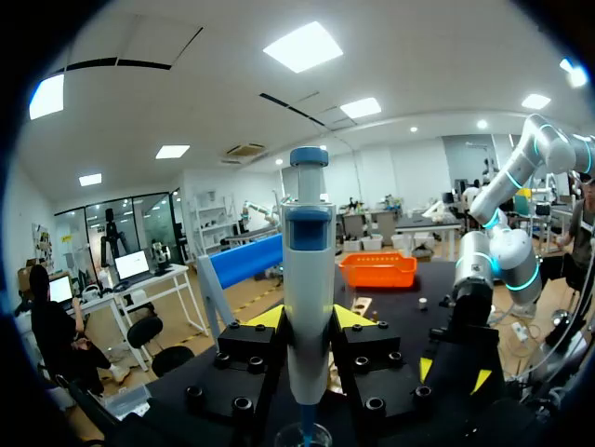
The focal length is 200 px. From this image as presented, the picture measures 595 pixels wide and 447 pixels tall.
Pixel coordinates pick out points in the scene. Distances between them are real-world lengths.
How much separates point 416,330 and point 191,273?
477.3 centimetres

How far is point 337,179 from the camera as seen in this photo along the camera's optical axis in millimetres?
5712

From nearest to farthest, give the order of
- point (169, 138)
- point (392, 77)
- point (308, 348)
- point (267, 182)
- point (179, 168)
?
point (308, 348)
point (392, 77)
point (169, 138)
point (179, 168)
point (267, 182)

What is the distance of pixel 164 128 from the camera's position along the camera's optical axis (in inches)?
79.83

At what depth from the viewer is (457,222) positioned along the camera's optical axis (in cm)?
154.7

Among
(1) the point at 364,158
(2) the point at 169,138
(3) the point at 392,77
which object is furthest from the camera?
(1) the point at 364,158

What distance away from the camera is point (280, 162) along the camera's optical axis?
5.469 m

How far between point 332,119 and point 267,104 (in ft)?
4.601

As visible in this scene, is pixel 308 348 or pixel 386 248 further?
pixel 386 248

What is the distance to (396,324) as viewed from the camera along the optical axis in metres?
0.442

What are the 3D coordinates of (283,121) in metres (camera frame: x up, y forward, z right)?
(1.926, 3.009, -0.415)

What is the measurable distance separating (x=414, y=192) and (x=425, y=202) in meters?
0.415

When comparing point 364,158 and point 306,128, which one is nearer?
point 306,128

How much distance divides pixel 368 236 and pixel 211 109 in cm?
378.0

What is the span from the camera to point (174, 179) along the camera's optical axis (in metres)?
4.545

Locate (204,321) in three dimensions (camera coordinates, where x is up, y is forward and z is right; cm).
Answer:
(-104.0, 193.0, -121.2)

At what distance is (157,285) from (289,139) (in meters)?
4.226

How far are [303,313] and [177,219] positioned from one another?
6.362 meters

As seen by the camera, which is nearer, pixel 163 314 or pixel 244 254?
pixel 244 254

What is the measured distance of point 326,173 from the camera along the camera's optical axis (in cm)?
585.1

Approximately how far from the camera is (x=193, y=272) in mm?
4124

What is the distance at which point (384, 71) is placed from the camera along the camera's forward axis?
5.527 feet

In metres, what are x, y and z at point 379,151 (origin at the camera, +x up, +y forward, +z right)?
(2.255, 4.862, 2.001)
